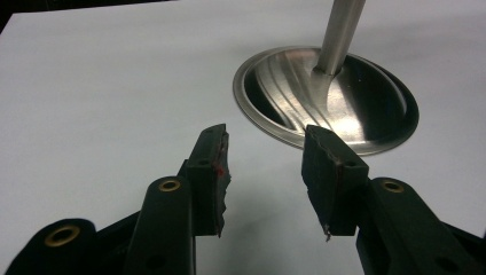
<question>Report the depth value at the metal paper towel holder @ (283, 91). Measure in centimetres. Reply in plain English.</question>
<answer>From where the picture was taken, the metal paper towel holder @ (283, 91) is about 20.0 cm away.</answer>
